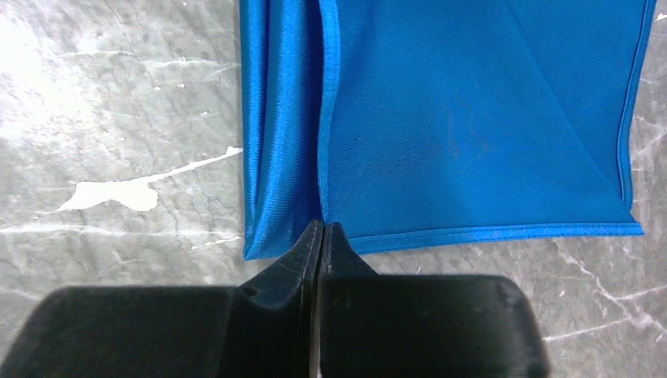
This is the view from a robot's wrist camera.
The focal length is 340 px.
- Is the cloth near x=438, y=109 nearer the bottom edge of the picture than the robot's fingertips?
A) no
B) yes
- A) no
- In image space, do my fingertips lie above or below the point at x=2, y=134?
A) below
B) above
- A) below
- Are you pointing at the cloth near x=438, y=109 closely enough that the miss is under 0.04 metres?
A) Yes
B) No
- B) No
